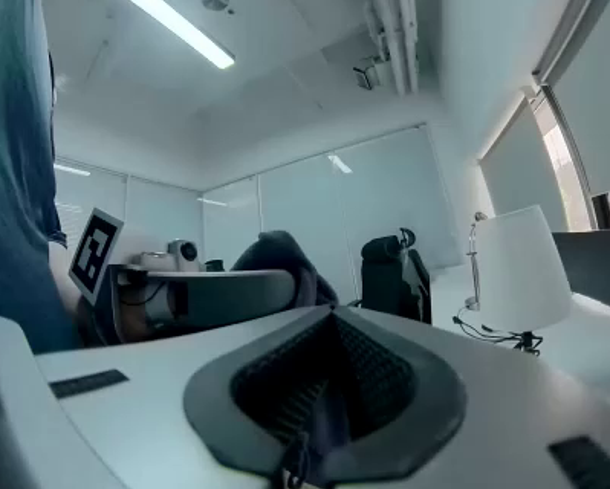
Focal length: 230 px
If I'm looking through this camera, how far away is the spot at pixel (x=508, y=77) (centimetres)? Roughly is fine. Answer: Approximately 70 cm.
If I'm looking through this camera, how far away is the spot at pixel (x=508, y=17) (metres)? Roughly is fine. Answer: Approximately 0.45 m.
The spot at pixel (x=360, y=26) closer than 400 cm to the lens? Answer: Yes.
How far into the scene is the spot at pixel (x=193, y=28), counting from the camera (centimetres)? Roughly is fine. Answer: Approximately 131 cm.
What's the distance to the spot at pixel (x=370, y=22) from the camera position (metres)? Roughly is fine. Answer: Approximately 1.56 m.
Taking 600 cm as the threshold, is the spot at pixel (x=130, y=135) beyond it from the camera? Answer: No.
